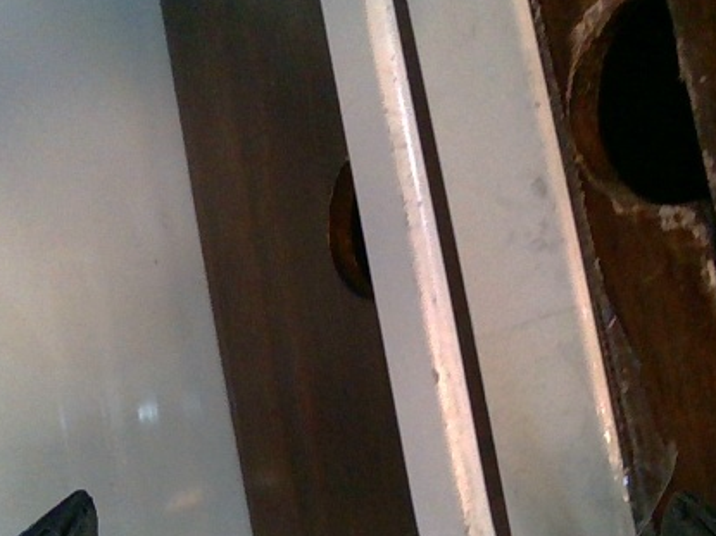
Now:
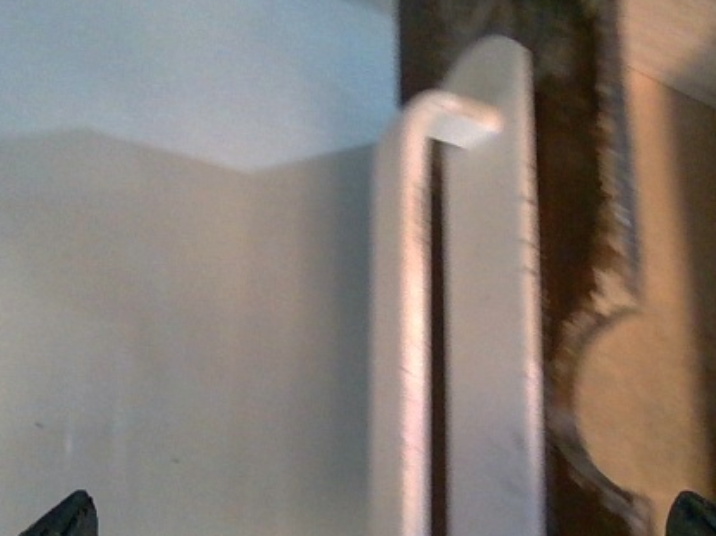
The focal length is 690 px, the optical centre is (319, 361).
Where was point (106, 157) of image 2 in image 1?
out of view
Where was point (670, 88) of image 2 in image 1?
out of view
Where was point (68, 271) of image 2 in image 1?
out of view
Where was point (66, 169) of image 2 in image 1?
out of view
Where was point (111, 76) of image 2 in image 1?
out of view
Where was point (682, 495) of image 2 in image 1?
on the gripper
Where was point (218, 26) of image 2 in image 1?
out of view
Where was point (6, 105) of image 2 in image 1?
out of view
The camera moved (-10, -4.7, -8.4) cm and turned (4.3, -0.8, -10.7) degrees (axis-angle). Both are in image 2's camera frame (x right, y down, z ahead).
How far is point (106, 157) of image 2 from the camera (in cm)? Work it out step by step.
Match in image 1: out of view, so can't triangulate
Depth ~ 29.3 cm
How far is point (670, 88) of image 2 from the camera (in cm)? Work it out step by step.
Match in image 1: out of view, so can't triangulate
Depth ~ 29.5 cm
